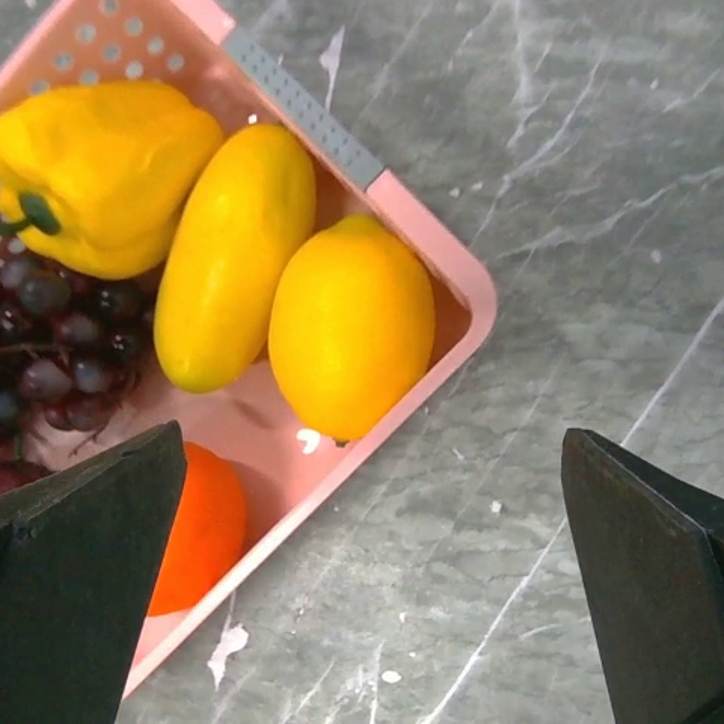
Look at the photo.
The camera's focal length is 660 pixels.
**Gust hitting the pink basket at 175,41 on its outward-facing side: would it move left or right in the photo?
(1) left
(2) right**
(2) right

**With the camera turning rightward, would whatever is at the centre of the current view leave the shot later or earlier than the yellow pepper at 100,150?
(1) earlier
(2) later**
(2) later

